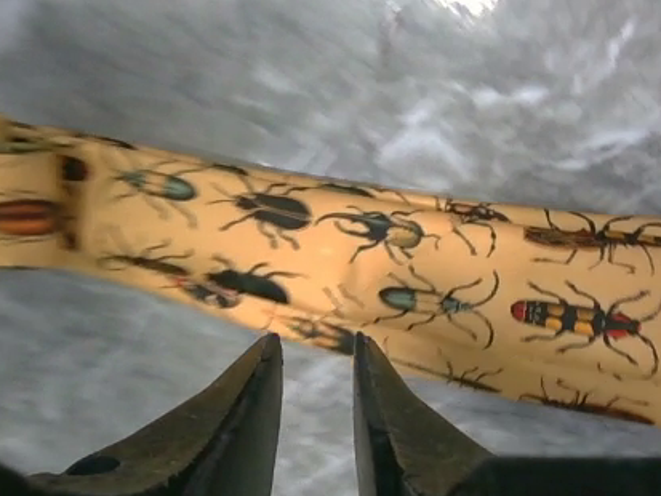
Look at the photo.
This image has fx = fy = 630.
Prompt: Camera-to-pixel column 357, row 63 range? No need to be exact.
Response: 17 cm

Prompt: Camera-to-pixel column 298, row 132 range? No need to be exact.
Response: 18 cm

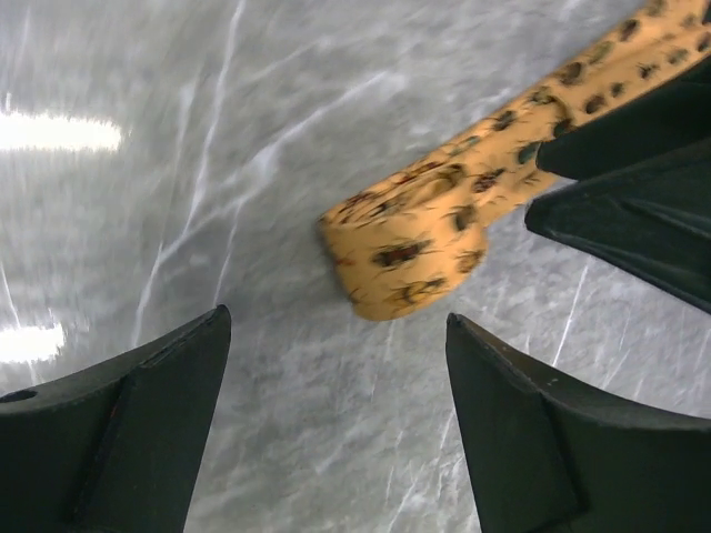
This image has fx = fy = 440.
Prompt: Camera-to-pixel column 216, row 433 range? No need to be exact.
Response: 22 cm

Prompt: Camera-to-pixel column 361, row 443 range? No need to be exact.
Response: 26 cm

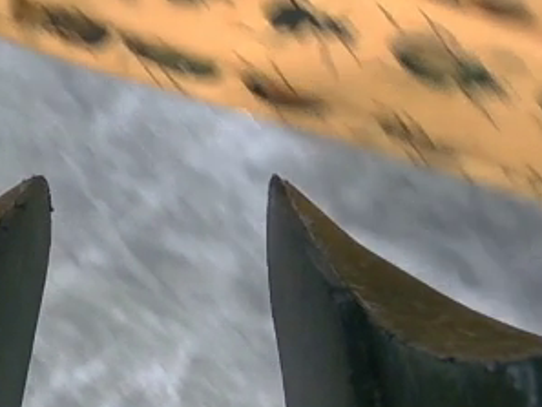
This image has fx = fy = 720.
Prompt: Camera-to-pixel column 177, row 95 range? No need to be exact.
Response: 21 cm

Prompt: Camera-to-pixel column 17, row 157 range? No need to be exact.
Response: 24 cm

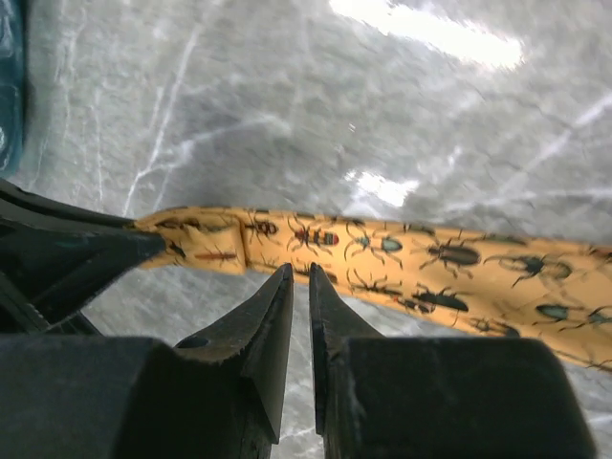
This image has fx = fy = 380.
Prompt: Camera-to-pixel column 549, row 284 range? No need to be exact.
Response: 15 cm

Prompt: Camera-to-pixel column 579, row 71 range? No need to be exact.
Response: 14 cm

